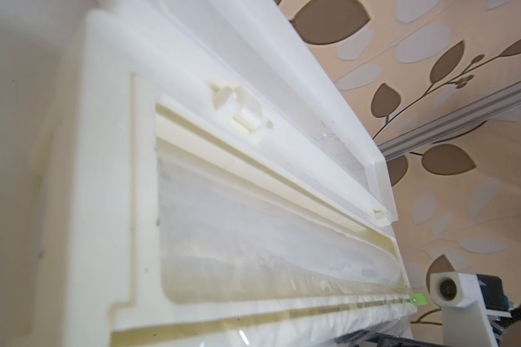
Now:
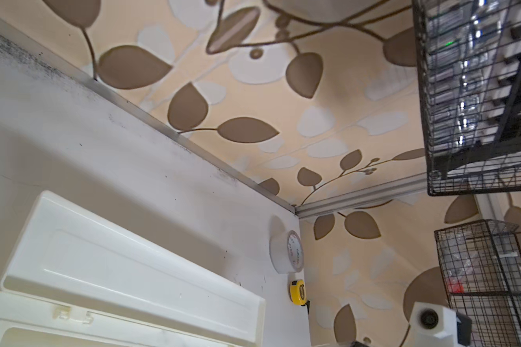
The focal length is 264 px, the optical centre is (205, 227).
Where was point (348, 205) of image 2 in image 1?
[425, 139]
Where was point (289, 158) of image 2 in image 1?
[371, 68]
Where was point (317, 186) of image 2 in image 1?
[392, 116]
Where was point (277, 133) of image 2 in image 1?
[367, 20]
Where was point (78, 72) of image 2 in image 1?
out of view
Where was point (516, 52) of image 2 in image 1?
out of view
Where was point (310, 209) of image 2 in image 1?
hidden
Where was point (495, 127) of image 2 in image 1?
out of view
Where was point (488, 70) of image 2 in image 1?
out of view
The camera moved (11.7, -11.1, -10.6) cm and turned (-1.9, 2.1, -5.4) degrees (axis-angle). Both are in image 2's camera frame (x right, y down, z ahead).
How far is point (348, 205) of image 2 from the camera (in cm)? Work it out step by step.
In image 1: (425, 139)
Lens distortion: small
With the camera's turn undone = (425, 139) rotated by (1.9, -2.1, 5.4) degrees = (419, 152)
Shift in x = 419 − 348 = 71 px
Pixels from centre = 419 − 205 = 214 px
Depth = (focal length × move right − pixels from centre × move ahead) / shift = (264 × 11.7 − 214 × (-10.6)) / 71 = (3088.8 − (-2268.4)) / 71 = 5357.2 / 71 = 75.5 cm
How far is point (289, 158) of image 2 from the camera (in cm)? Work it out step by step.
In image 1: (371, 68)
Lens distortion: small, but non-square pixels can throw off triangulation
Estimated depth ≈ 57.5 cm
